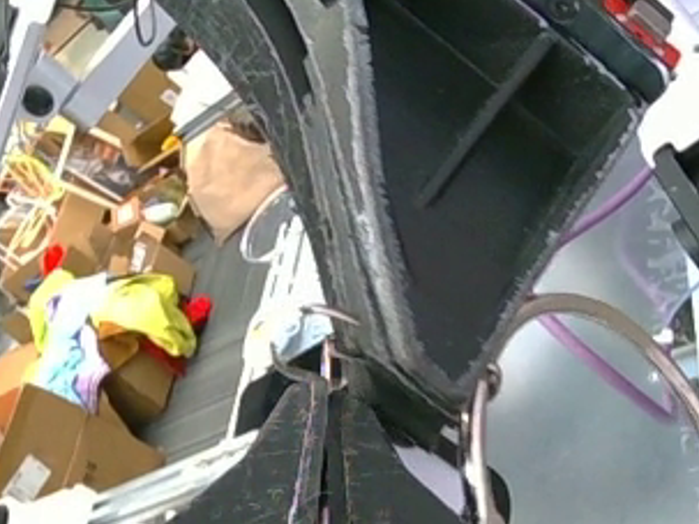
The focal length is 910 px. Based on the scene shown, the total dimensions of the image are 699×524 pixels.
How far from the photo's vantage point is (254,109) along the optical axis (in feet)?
0.62

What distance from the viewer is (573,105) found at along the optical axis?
0.586 ft

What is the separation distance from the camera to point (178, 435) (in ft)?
8.29

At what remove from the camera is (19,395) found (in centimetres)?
228.6

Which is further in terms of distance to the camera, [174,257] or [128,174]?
[128,174]

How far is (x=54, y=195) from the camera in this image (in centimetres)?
344.7

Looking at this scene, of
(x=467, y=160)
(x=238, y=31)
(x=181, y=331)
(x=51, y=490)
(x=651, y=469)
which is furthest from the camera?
(x=181, y=331)

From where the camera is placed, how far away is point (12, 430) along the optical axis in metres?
2.22

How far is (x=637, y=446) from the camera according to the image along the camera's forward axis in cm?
53.0

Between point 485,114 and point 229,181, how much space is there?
2712 millimetres

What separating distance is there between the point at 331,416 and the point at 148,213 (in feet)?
10.52

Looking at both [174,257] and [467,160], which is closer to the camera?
[467,160]

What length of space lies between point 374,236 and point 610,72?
0.209 feet

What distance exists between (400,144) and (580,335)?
48.3 centimetres

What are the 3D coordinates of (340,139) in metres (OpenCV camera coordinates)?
(-0.002, -0.021, 0.158)

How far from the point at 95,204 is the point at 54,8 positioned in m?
3.02

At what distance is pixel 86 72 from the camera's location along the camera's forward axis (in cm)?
69.8

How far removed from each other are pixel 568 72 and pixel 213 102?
3.838ft

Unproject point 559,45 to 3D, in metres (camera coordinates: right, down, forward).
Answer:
(0.040, -0.041, 0.175)

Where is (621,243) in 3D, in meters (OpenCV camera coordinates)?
(0.190, -0.013, 0.634)

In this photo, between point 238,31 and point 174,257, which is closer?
point 238,31

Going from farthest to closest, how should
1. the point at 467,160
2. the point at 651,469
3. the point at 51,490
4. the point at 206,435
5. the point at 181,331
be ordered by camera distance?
1. the point at 181,331
2. the point at 206,435
3. the point at 51,490
4. the point at 651,469
5. the point at 467,160

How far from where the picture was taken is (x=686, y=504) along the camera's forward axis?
1.597ft
